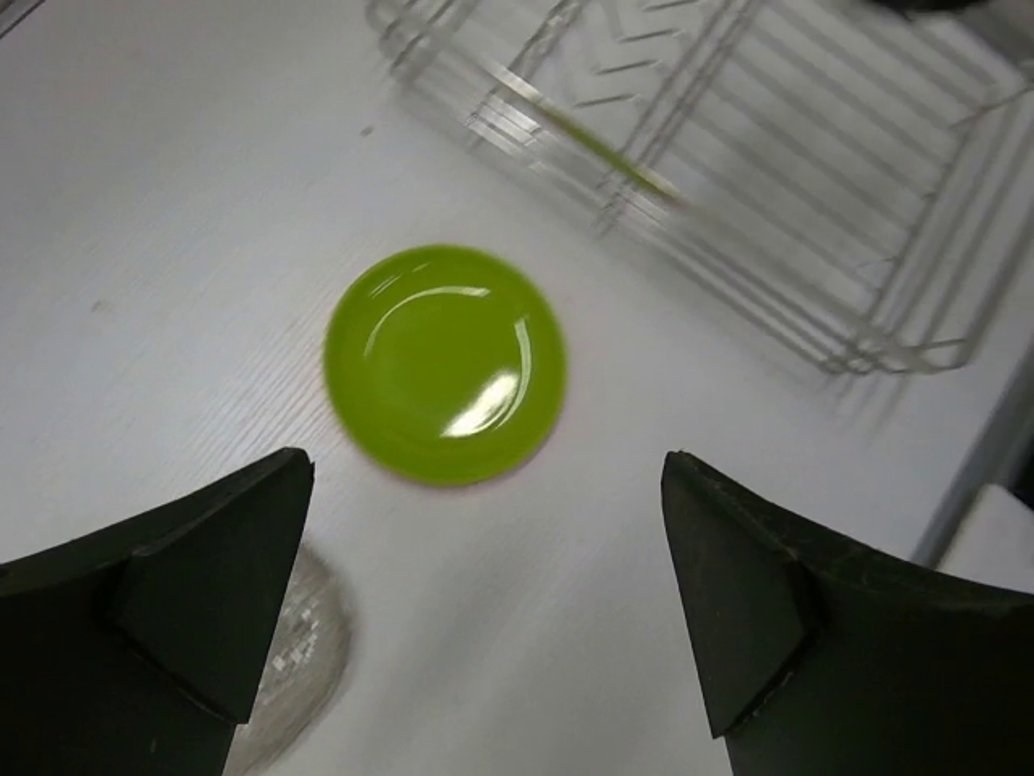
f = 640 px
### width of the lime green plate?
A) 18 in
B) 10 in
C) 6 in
C

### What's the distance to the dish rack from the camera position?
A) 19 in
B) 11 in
A

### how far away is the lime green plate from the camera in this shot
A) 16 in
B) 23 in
A

